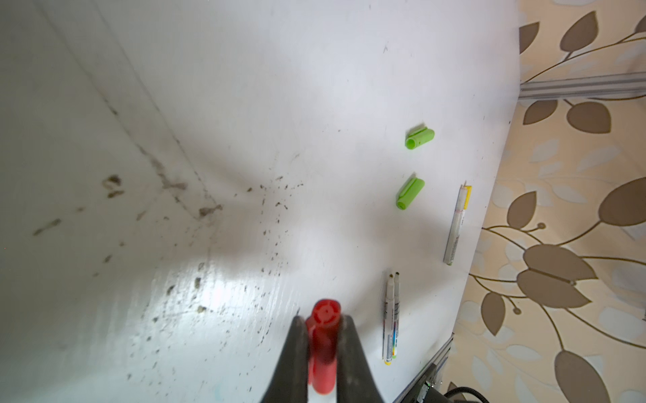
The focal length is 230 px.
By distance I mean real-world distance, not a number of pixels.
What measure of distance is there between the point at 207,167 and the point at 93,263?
0.047m

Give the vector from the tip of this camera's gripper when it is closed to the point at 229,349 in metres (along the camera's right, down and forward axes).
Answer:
(-0.050, 0.024, 0.025)

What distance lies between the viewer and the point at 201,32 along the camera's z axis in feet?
0.272

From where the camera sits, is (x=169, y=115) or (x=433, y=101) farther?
(x=433, y=101)

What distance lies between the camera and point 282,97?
0.112 metres

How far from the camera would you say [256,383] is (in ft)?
0.458

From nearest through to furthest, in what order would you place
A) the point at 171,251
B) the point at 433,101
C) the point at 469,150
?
1. the point at 171,251
2. the point at 433,101
3. the point at 469,150

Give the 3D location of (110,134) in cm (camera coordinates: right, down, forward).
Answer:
(-6.8, -2.0, 7.2)

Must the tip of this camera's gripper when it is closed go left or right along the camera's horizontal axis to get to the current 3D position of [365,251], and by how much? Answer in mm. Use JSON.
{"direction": "right", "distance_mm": 39}

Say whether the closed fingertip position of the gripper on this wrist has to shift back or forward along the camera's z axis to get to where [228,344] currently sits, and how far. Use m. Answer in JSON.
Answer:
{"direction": "forward", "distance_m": 0.024}

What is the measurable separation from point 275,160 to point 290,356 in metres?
0.081

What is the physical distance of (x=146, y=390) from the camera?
0.095 m

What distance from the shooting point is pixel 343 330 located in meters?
0.083

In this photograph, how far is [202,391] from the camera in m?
0.114

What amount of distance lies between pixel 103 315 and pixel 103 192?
4.2cm

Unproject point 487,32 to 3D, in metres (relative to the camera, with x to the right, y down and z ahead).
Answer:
(0.239, -0.228, 0.324)

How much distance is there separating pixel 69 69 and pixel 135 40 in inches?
0.77

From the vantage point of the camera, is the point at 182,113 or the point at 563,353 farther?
the point at 563,353

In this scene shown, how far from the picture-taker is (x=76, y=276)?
73mm

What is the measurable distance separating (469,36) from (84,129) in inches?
14.52

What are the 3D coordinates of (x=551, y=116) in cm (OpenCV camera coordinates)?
(64.1, -22.0, 62.6)

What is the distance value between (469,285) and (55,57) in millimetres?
858

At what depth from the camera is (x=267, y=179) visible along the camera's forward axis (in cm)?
11.6

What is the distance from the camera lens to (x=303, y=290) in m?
0.152

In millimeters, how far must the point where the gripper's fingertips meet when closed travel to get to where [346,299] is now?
104

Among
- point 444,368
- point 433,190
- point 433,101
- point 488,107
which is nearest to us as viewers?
point 433,101

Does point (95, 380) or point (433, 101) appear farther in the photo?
point (433, 101)
